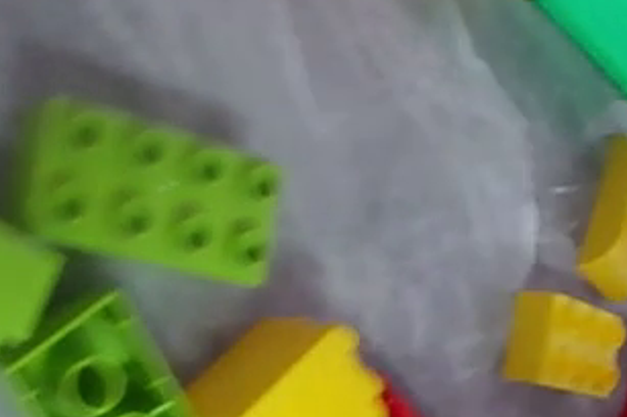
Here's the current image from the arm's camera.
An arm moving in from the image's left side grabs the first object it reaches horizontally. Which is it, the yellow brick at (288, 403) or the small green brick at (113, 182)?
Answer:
The small green brick.
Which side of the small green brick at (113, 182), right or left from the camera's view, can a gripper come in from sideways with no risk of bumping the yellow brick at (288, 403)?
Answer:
Left.
